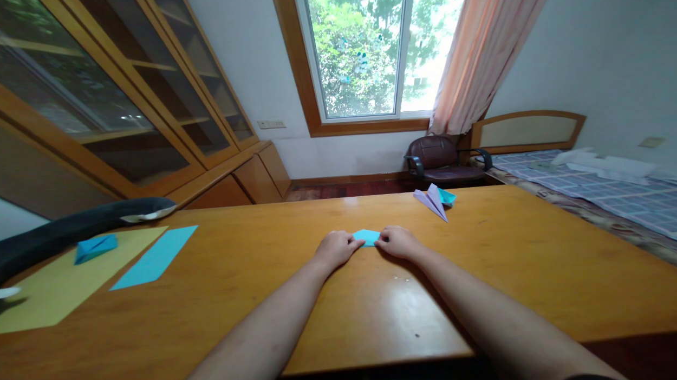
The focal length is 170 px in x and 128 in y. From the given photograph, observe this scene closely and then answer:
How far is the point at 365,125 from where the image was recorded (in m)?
1.594

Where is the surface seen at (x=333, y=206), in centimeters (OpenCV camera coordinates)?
(-1.4, 7.7, 61.2)

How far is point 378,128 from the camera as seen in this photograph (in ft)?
5.240

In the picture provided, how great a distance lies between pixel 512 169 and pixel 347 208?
1.589m

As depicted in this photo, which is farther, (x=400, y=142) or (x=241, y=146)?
(x=400, y=142)

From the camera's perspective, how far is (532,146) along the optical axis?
152.2 cm

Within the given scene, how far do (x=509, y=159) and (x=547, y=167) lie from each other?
0.308 m

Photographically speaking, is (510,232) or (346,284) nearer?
(346,284)

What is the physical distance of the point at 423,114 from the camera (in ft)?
4.880

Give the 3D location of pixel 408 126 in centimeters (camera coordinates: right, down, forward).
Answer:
(68.7, -82.6, 157.9)

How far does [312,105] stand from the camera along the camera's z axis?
4.817 feet

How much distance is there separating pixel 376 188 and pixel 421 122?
98.6cm

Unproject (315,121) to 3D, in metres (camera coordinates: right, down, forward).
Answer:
(-0.202, -0.840, 1.567)

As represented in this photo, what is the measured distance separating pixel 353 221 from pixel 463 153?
5.468 feet

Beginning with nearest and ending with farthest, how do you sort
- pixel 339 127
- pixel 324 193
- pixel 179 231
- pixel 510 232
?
pixel 510 232
pixel 179 231
pixel 339 127
pixel 324 193

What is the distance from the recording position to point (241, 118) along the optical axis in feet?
4.916

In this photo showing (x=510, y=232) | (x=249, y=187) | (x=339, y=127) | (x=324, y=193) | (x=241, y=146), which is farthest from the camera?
(x=324, y=193)

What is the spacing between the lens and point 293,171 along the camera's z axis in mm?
2005

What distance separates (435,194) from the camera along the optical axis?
545 millimetres

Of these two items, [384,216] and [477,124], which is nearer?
[384,216]

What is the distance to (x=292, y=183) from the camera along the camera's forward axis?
2080 millimetres

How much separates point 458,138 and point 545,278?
173.6 cm

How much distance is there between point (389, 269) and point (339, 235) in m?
0.149
